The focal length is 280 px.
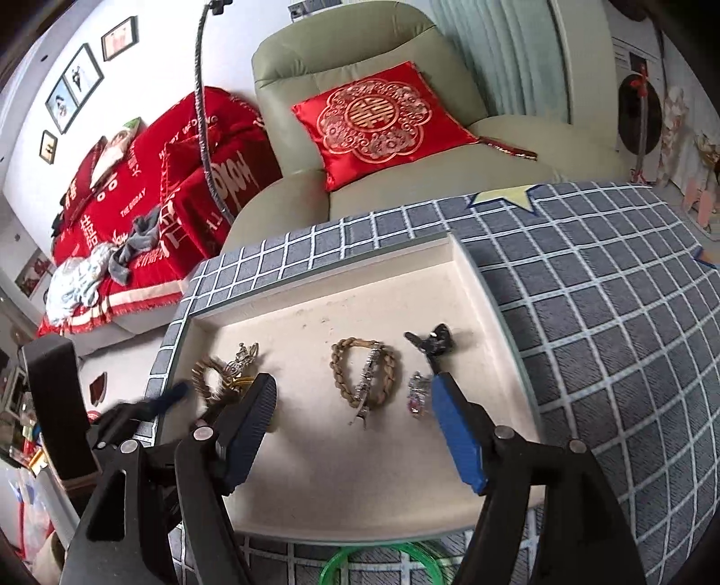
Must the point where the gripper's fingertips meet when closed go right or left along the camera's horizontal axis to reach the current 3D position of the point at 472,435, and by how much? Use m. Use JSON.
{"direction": "right", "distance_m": 0.036}

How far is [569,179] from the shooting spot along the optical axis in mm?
367

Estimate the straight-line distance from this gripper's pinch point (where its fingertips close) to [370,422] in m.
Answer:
0.06

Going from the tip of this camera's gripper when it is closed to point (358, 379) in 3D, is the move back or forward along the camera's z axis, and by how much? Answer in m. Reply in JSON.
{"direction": "forward", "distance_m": 0.068}

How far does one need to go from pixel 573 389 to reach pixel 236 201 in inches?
39.84

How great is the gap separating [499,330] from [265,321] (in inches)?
8.40

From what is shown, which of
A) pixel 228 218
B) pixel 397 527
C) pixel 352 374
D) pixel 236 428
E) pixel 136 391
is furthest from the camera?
pixel 136 391

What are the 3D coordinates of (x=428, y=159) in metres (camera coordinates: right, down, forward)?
(0.179, -0.348, 0.571)

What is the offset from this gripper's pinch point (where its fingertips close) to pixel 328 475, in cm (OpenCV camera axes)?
(-1.7, 7.6, 3.1)

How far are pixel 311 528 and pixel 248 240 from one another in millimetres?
495

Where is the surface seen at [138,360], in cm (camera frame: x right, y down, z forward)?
(-130.0, 32.1, 129.0)

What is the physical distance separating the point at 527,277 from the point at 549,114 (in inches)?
31.16

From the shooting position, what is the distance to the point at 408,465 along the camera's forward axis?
15.0cm

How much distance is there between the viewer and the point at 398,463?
15.2cm

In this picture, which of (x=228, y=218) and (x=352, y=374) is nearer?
(x=352, y=374)

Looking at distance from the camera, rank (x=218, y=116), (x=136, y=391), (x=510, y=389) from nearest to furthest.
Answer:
1. (x=510, y=389)
2. (x=218, y=116)
3. (x=136, y=391)

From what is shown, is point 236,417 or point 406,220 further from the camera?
point 406,220

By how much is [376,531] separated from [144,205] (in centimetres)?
175.3

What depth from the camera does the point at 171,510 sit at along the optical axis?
88 mm

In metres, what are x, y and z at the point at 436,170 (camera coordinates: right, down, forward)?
(0.180, -0.294, 0.525)

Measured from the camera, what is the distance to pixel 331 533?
0.13 meters

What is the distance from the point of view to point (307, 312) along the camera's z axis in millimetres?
258

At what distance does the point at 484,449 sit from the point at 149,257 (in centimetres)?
118.0

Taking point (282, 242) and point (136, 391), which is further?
point (136, 391)

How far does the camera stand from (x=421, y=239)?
8.80 inches

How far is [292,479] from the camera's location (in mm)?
164

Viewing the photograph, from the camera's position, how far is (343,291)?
259 millimetres
